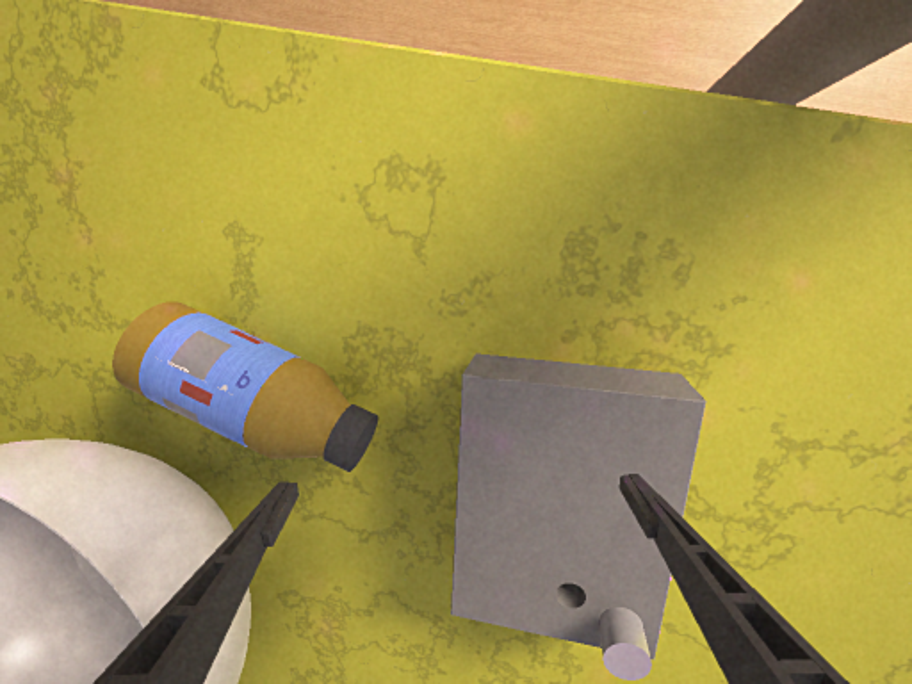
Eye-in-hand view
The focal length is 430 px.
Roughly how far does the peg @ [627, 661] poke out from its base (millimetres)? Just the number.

18

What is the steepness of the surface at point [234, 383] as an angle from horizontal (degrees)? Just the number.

33

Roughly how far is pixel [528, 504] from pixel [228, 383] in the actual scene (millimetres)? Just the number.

144

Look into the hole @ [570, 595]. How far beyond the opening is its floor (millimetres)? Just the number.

11

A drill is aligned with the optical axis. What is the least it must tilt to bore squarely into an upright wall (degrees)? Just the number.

72

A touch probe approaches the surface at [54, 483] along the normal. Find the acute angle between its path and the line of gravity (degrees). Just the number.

86

